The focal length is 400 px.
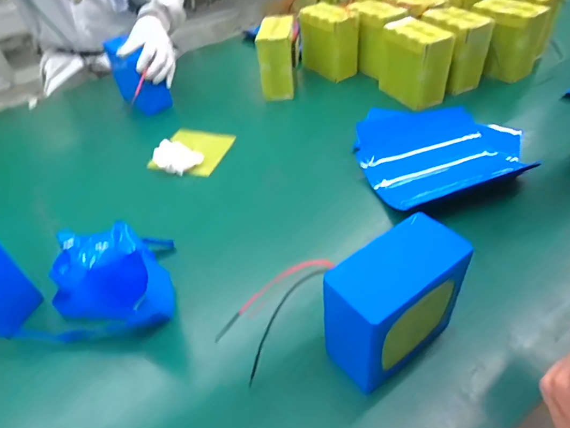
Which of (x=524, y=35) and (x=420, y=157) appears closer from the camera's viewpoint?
(x=420, y=157)

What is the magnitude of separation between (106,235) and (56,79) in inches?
38.04

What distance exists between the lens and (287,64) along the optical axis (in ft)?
2.968

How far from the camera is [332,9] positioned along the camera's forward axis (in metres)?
0.949

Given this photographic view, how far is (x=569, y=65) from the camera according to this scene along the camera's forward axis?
1.234 metres

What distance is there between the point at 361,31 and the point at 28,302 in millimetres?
852

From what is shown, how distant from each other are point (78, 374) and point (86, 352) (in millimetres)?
28

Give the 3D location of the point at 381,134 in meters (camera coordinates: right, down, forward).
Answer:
(0.177, -0.145, 0.740)

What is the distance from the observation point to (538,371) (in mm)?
449

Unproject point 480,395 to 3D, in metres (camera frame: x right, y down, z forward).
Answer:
(0.214, 0.199, 0.436)

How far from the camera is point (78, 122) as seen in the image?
1.144 metres

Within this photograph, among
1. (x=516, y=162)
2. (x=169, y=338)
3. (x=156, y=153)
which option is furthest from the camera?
(x=156, y=153)

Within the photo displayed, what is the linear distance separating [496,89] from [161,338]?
0.873 meters

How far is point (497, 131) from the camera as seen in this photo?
0.733 meters

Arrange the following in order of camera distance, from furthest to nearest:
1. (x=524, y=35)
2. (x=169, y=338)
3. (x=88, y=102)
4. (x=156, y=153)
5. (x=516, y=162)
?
(x=88, y=102), (x=524, y=35), (x=156, y=153), (x=516, y=162), (x=169, y=338)

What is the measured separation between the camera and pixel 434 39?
79.1cm

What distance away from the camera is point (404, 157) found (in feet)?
2.310

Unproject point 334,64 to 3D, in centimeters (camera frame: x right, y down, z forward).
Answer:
(12.6, -38.1, 103.3)

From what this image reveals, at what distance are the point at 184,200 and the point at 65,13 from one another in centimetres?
74.7

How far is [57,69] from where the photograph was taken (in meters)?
1.208

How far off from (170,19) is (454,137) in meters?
0.720

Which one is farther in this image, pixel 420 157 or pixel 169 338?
pixel 420 157

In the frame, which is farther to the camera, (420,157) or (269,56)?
(269,56)
